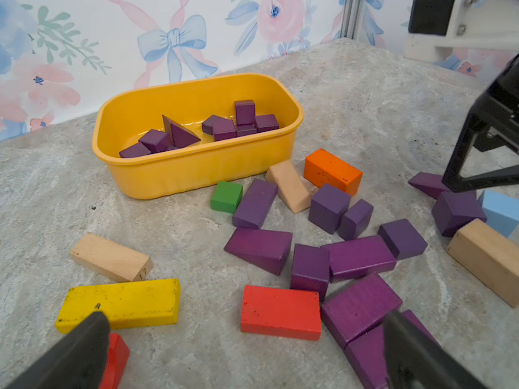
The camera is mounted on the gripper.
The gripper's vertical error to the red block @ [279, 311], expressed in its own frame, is 10.8 cm down.
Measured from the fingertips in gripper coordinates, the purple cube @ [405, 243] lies 14.7 cm right, 9.5 cm down and 13.9 cm forward.
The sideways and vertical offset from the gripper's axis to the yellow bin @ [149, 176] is 10.2 cm left and 6.1 cm down.
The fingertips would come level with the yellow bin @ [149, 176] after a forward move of 19.7 cm.
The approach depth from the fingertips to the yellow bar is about 9.1 cm.
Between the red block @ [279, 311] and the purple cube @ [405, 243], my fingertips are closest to the red block.
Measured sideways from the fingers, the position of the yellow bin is 10.2 cm left.
